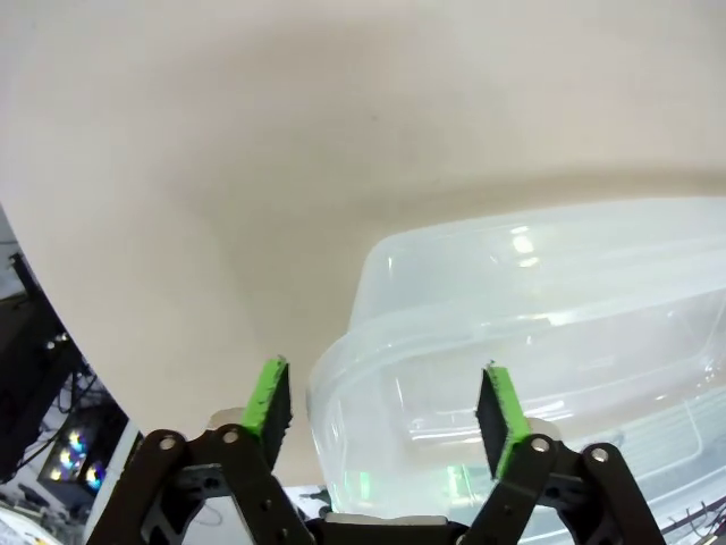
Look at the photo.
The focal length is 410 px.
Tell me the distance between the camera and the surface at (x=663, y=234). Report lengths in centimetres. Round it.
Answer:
~19 cm
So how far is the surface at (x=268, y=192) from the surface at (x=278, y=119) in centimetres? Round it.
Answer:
~4 cm
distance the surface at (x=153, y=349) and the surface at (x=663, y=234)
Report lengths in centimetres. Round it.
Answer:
~32 cm
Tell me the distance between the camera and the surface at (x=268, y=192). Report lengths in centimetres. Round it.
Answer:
~19 cm
